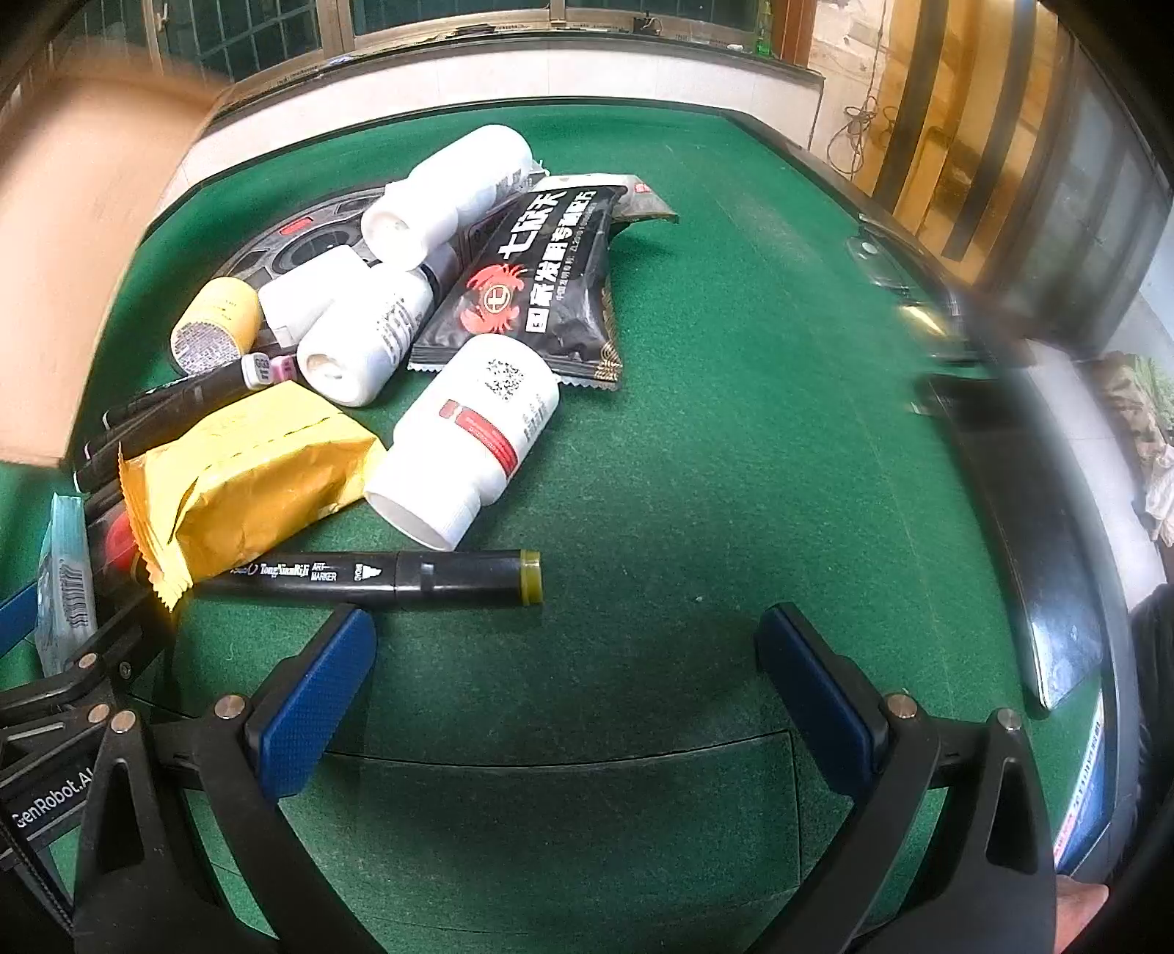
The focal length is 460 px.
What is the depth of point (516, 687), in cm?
10.9
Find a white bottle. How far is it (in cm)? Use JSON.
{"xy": [470, 434], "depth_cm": 11.6}
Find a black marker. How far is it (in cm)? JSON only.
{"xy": [382, 577], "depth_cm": 11.3}
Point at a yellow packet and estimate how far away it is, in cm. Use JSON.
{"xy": [243, 470], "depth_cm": 10.0}
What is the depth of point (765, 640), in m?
0.11
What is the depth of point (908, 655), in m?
0.11
